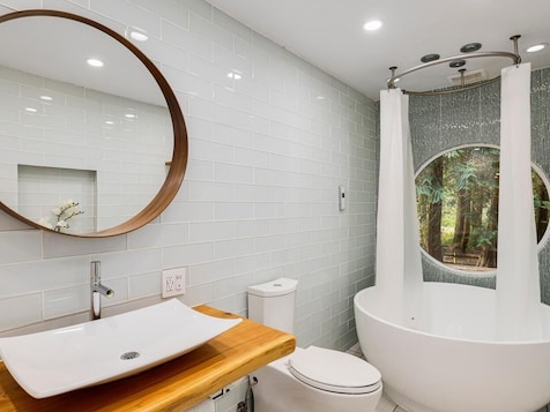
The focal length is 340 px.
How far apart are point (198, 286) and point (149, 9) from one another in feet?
4.60

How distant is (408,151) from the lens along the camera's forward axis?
2702mm

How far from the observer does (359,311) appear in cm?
238

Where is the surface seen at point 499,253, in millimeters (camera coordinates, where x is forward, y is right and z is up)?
(2161, 1451, -307)

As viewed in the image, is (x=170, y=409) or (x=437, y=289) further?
(x=437, y=289)

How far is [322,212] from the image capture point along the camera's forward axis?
2785 millimetres

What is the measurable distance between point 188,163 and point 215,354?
38.5 inches

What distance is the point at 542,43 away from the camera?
7.81ft

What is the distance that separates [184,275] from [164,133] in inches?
28.6

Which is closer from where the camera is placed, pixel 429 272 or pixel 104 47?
pixel 104 47

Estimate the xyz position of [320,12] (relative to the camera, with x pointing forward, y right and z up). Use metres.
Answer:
(2.02, 0.27, 1.14)

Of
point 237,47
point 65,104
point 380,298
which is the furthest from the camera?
point 380,298

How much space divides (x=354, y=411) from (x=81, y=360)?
128 centimetres

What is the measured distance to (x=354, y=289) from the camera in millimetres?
3188

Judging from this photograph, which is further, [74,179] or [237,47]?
[237,47]

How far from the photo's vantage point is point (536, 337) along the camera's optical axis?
2.06m

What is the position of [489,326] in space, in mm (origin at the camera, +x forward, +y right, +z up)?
(2830, 1822, -1023)

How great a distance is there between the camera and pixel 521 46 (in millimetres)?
2437

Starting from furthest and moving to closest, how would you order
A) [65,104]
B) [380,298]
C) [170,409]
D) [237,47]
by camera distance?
[380,298], [237,47], [65,104], [170,409]

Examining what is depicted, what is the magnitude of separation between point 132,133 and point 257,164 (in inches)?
32.4

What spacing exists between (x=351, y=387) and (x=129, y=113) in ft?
5.55

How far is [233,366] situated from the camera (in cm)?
115

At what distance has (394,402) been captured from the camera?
2345 millimetres
